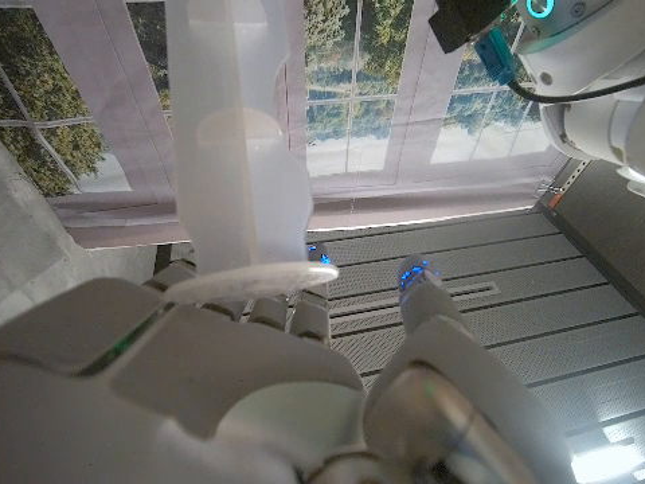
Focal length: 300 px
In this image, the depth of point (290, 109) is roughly 73.6 cm.
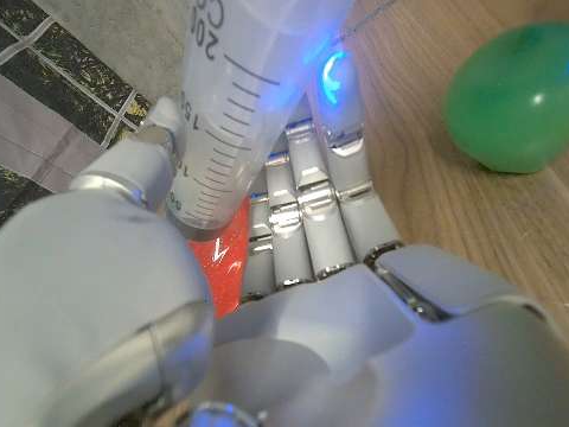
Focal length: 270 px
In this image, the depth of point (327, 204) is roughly 10.4 cm.
